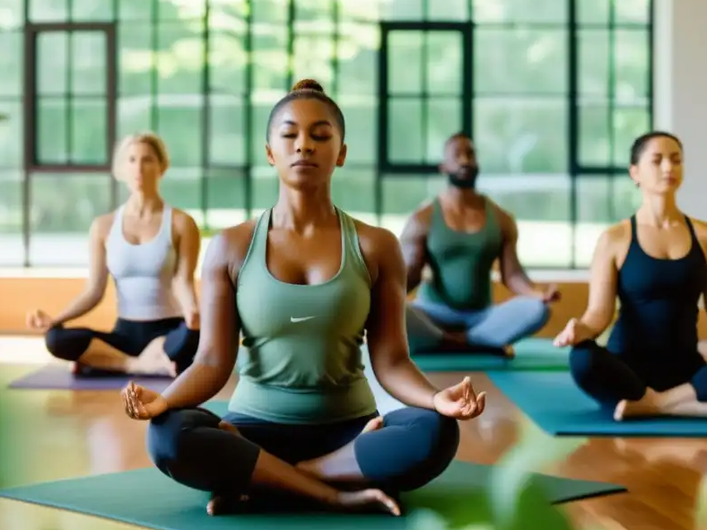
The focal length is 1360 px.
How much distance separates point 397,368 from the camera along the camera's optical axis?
2.95 meters

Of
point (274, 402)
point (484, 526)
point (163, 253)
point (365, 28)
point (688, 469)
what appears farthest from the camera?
point (365, 28)

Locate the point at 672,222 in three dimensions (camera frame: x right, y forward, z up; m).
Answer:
(1.04, 4.47, 0.14)

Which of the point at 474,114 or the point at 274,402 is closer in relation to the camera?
the point at 274,402

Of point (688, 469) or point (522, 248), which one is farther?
point (522, 248)

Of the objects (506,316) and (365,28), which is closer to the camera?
(506,316)

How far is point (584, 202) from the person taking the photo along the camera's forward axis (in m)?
8.07

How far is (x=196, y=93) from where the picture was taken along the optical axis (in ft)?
26.1

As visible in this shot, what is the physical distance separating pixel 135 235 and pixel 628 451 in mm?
2365

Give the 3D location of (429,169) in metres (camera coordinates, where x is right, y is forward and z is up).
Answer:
(0.45, 8.04, 0.57)

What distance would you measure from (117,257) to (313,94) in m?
2.65

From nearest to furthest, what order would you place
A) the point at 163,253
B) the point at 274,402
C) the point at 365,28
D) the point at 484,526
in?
the point at 484,526 → the point at 274,402 → the point at 163,253 → the point at 365,28

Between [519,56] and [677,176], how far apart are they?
3770mm

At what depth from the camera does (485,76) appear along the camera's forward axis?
806cm

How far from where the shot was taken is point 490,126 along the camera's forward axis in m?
8.10

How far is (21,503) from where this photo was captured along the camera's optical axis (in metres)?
0.92

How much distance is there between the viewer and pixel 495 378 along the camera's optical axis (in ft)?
18.2

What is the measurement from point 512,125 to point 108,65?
2.42 meters

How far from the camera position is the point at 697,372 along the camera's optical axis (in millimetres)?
4410

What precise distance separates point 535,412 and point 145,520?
6.56 ft

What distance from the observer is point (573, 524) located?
35 cm

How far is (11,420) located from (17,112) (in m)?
7.93

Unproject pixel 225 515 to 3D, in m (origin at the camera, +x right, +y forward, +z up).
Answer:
(-0.28, 2.97, -0.55)
